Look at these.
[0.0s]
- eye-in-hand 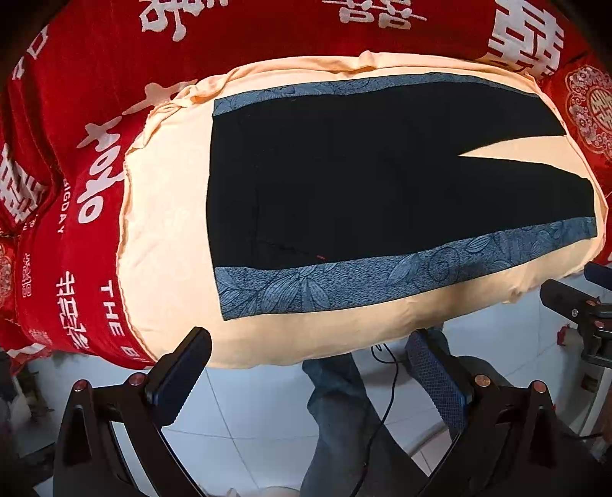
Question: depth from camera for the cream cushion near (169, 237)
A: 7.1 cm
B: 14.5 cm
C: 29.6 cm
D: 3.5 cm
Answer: C

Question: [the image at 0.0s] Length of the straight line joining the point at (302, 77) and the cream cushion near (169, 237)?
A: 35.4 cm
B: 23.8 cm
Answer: A

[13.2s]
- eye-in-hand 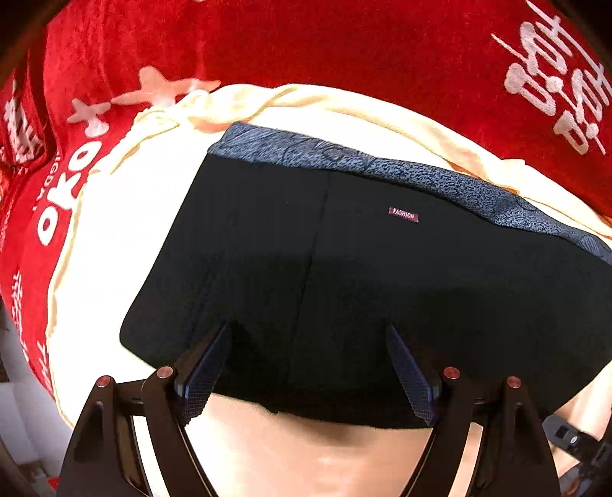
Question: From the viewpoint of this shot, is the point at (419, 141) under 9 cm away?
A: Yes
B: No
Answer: B

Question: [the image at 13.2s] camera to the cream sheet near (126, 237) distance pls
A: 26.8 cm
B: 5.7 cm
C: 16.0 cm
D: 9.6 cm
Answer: C

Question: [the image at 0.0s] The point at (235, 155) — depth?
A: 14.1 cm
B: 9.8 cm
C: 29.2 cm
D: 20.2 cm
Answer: C

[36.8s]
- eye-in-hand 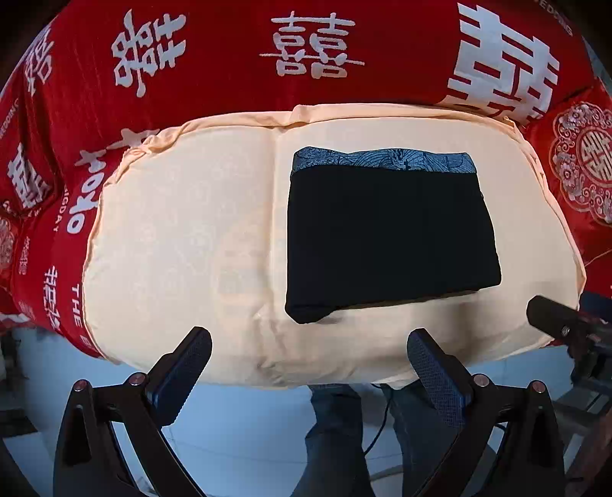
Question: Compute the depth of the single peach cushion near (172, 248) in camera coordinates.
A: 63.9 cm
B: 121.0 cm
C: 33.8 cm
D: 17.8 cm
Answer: C

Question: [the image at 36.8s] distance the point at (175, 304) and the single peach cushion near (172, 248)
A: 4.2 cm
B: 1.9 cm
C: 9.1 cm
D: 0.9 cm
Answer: C

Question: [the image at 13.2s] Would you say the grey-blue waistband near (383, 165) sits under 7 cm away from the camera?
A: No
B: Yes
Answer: A

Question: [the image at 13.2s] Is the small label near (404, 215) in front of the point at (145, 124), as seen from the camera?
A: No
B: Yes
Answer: B

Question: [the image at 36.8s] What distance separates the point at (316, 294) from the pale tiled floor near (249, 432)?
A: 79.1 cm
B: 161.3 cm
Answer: A

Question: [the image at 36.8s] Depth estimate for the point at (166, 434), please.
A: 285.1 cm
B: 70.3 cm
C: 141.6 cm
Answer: B

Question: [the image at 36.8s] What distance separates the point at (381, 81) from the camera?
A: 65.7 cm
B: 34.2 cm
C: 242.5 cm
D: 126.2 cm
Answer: B

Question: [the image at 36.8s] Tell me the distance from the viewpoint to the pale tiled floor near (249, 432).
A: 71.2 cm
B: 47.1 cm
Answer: A

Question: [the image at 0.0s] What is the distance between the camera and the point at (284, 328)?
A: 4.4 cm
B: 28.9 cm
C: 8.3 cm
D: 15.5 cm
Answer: B

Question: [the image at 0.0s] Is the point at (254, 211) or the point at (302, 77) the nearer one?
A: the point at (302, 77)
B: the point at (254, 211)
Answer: B

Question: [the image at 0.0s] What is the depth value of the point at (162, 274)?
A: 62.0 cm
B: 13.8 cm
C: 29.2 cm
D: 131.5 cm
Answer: C

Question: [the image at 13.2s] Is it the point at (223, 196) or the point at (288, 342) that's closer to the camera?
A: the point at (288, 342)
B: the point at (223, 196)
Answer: A

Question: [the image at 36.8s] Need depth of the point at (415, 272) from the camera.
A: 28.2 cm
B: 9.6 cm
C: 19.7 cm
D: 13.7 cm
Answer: A

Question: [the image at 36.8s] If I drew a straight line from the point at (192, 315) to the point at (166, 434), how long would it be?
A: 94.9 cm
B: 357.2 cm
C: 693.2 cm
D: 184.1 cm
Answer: A

